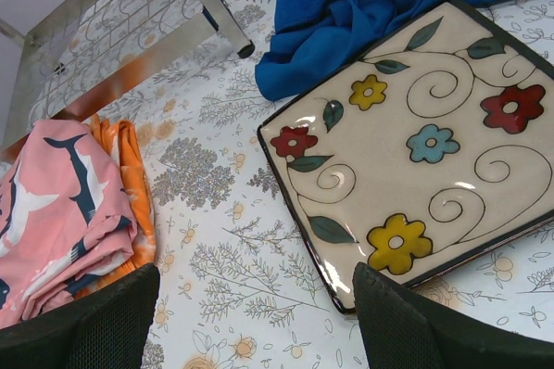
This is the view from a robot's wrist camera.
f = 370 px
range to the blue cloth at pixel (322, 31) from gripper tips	11.6 inches
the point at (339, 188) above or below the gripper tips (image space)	above
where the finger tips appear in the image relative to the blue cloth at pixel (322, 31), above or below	below
